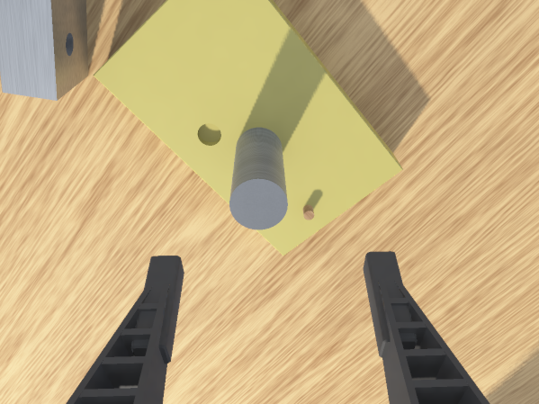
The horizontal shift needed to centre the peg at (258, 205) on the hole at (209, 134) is 3 centimetres.
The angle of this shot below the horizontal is 62°.
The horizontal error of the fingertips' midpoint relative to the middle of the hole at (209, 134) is 3 centimetres.
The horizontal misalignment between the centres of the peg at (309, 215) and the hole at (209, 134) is 7 centimetres.
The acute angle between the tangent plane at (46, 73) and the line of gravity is 90°.
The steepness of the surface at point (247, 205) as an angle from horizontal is 0°.
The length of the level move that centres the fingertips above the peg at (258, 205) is 2 centimetres.
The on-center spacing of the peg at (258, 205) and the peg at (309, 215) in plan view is 5 centimetres.
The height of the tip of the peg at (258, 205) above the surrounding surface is 6 centimetres.
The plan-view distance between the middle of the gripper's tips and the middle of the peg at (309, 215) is 7 centimetres.
